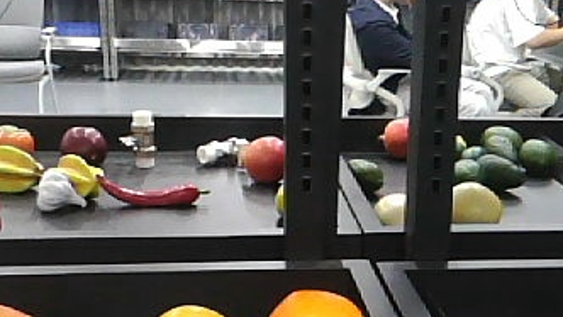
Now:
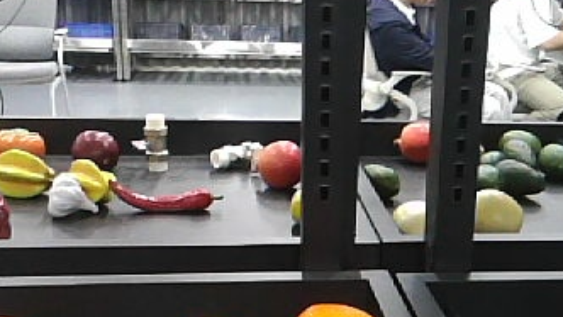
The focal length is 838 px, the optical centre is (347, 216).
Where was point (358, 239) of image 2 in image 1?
[340, 230]
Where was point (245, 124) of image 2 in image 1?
[231, 121]
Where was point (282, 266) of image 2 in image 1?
[266, 256]
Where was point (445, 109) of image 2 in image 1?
[422, 103]
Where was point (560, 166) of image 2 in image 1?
[540, 161]
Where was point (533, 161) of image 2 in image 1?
[513, 156]
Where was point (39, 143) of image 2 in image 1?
[28, 139]
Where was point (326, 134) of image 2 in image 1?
[307, 128]
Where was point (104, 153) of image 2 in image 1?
[92, 149]
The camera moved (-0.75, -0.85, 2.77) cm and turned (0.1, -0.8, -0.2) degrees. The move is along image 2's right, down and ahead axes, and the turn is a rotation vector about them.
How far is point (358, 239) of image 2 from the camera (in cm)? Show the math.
In image 1: (340, 230)
Lens distortion: small
Without the rotation = (340, 230) rotated by (-0.1, 0.8, 0.2) degrees = (352, 231)
Disparity in y = 231 − 239 = -8 px, too small to triangulate
Depth by eye ≈ 94.2 cm
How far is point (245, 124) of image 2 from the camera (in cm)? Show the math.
In image 1: (231, 121)
Lens distortion: small
Without the rotation = (231, 121) rotated by (-0.1, 0.8, 0.2) degrees = (243, 122)
Disparity in x = 243 − 245 = -2 px, too small to triangulate
Depth by eye ≈ 155.3 cm
